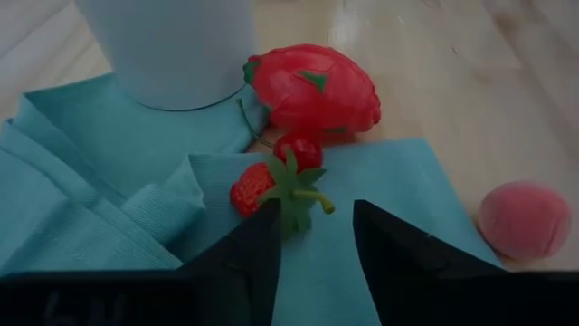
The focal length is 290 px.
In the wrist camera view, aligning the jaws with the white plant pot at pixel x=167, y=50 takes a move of 7.5cm to the left and 6.0cm up.
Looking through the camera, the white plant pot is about 15.1cm away.
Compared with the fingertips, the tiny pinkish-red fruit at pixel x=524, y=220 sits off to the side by 8.5cm to the right.
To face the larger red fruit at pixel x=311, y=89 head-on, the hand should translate 0.1cm to the left and 4.2cm up.
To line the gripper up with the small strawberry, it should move 2.3cm to the left and 0.3cm up.
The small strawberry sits 13.0cm from the camera.
